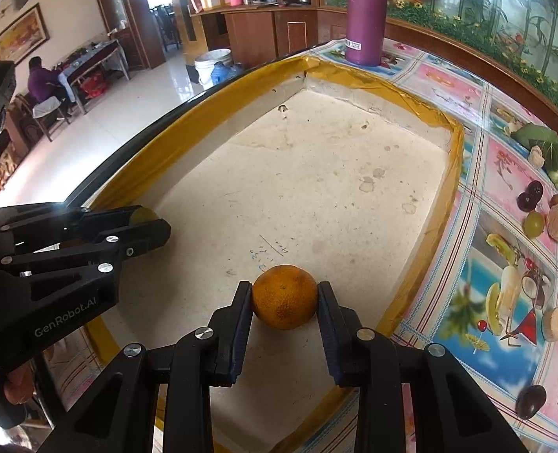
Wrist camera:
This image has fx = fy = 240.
Question: closer one? the orange seen at 285,296 / the green fruit seen at 142,214
Answer: The orange.

Question: Camera distance of the spot at 145,266?
Answer: 15.1 centimeters.

Question: Distance of the orange seen at 285,296 relative to the spot at 156,231?
Answer: 9.2 centimeters.

Question: Say the depth of the spot at 255,312.
Answer: 11.1 centimeters.

Question: The spot at 156,231 — depth?
Answer: 13.9 centimeters.

Question: is the camera less than 100 centimeters away from the spot at 156,62
Answer: No.

Question: depth from camera for the spot at 125,53
Answer: 238.9 centimeters.

Question: Find the depth of the spot at 239,387.
Answer: 10.9 centimeters.

